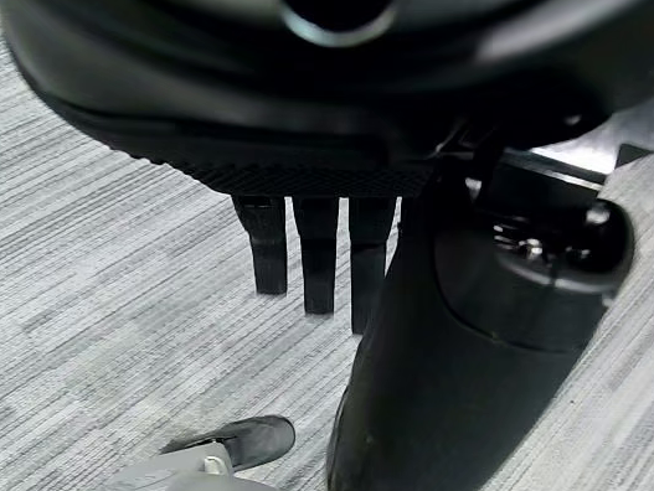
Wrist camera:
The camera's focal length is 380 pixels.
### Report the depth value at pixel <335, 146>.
2.4 in

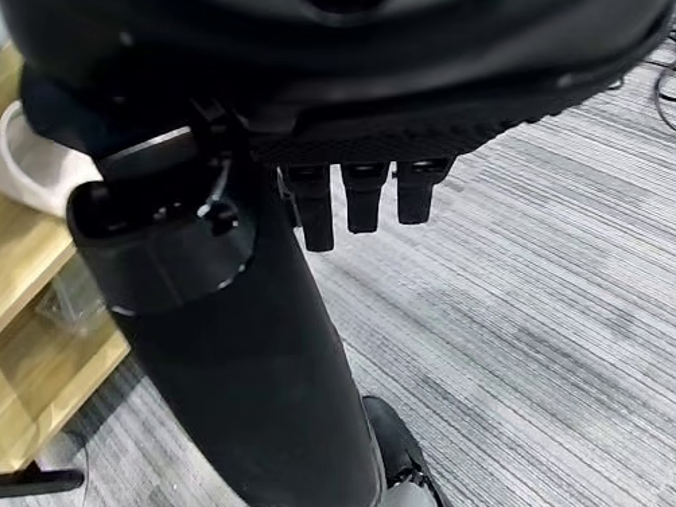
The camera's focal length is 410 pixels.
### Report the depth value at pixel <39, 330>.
22.9 in

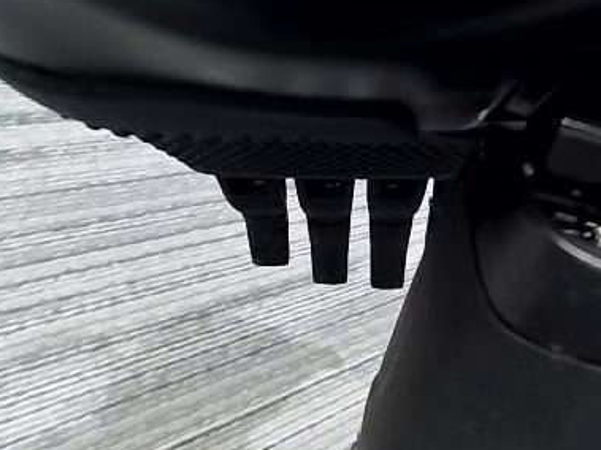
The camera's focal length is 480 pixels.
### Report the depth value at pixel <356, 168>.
3.3 in

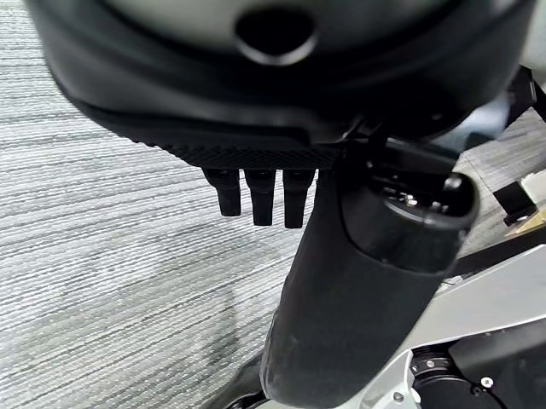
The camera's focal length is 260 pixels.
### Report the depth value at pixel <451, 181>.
2.5 in

